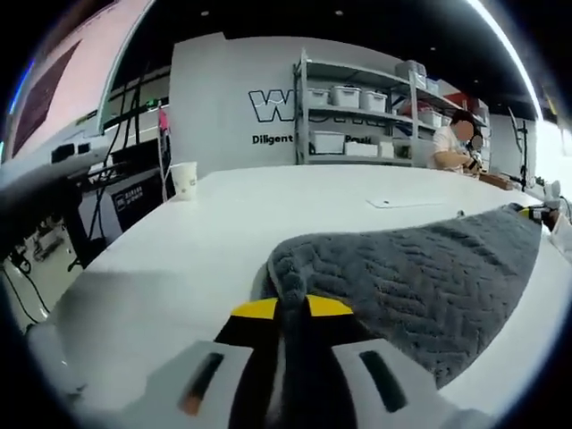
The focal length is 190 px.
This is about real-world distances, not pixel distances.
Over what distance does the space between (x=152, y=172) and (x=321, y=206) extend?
240.3 centimetres

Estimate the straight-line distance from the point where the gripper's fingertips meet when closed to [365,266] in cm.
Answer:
7.0

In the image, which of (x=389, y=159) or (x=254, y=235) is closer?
(x=254, y=235)

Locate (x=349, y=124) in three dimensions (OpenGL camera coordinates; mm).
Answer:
(889, 1305, -2459)

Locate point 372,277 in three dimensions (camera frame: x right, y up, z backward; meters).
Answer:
(0.066, -0.051, -0.134)

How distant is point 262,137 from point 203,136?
807 millimetres

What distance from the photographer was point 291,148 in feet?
8.16

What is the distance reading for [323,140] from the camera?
2.11 meters

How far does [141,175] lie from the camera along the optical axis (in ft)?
5.44

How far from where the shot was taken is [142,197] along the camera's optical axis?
5.499 ft

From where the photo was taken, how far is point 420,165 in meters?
1.32

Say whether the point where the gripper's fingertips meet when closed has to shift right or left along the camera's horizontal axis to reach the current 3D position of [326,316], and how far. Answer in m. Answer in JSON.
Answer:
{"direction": "right", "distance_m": 0.022}

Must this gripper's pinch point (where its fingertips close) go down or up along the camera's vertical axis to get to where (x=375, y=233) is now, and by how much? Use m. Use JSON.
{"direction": "up", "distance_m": 0.028}

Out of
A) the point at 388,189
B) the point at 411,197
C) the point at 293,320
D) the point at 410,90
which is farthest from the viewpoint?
the point at 410,90

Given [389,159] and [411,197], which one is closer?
[411,197]

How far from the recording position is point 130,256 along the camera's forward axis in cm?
17.2

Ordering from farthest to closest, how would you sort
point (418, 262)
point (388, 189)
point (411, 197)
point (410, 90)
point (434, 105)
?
point (434, 105), point (410, 90), point (388, 189), point (411, 197), point (418, 262)

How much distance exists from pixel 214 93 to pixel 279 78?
2.938 feet

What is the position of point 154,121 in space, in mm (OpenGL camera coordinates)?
(-2432, 1648, -2457)

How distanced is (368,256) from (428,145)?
1669mm

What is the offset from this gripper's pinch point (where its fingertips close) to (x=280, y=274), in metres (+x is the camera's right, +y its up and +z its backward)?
(-0.004, 0.005, -0.012)

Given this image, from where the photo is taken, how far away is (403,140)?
236.2cm

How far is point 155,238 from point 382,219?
13.25 inches

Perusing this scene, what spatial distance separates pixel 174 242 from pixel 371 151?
2.50m

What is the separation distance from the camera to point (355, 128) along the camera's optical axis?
8.160 feet

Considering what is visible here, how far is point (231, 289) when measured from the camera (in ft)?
0.46

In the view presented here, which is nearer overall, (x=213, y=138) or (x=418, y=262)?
(x=418, y=262)
